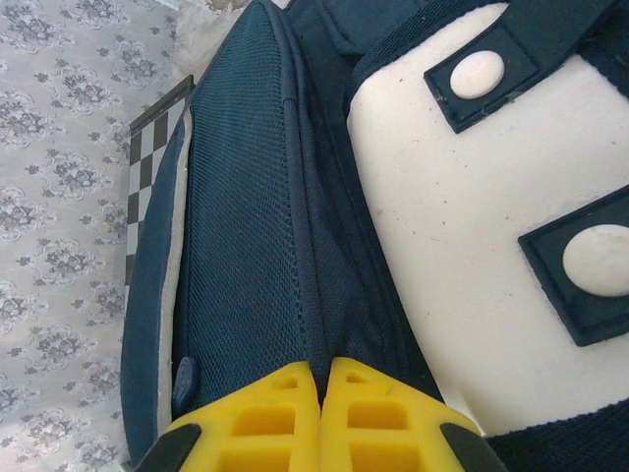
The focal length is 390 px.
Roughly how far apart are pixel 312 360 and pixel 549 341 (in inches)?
2.21

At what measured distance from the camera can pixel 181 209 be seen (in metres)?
0.15

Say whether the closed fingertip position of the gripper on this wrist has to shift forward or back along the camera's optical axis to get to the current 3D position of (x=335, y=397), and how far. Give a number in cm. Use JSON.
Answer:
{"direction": "back", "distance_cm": 2.2}

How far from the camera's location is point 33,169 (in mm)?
484

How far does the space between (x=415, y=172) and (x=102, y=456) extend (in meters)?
0.67

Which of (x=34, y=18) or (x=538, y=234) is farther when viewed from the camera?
(x=34, y=18)

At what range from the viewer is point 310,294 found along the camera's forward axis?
99 millimetres

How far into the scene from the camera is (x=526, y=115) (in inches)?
3.93

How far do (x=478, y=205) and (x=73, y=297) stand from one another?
57.6 centimetres

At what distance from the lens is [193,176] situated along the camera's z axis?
0.504 ft

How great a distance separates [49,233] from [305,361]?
540 mm

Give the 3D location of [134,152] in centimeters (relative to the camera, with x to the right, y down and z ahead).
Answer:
(-24.0, -10.9, 50.3)

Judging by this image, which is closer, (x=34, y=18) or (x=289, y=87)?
(x=289, y=87)

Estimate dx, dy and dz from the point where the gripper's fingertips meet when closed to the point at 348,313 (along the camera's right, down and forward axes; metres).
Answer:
(0.008, -0.014, 0.014)

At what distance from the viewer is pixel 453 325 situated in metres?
0.10

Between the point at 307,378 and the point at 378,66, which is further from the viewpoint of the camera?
the point at 378,66

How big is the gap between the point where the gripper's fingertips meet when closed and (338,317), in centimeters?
1.8

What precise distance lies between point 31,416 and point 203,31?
21.64 inches

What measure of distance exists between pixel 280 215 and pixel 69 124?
52.6 centimetres

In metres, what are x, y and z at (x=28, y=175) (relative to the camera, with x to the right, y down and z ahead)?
(-0.364, -0.076, 0.481)

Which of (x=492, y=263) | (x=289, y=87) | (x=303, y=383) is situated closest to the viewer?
(x=303, y=383)

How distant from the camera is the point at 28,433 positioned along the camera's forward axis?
1.651 feet

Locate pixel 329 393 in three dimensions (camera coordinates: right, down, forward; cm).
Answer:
(0.3, 3.0, 7.4)

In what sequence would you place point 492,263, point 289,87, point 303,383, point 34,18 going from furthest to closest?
point 34,18 > point 289,87 > point 492,263 > point 303,383

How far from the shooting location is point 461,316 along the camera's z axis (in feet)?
0.34

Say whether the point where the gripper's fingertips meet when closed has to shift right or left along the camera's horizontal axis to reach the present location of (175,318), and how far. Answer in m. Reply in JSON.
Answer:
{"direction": "left", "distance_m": 0.054}

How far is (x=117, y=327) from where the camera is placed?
22.40 inches
